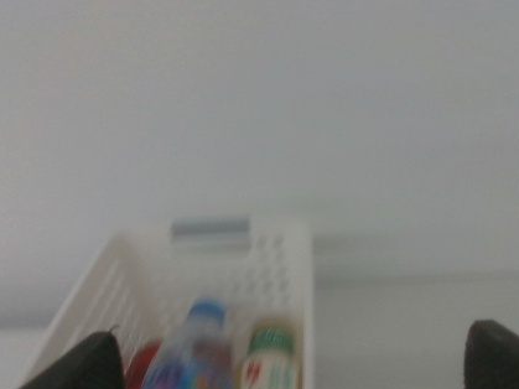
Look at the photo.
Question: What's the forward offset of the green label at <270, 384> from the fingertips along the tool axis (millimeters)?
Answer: 267 mm.

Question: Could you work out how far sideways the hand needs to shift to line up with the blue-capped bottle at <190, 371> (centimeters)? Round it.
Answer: 7 cm left.

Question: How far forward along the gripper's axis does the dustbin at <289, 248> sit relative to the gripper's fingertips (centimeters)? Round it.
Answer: 37 cm.

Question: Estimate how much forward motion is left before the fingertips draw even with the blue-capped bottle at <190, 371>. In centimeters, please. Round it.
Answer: 27 cm.

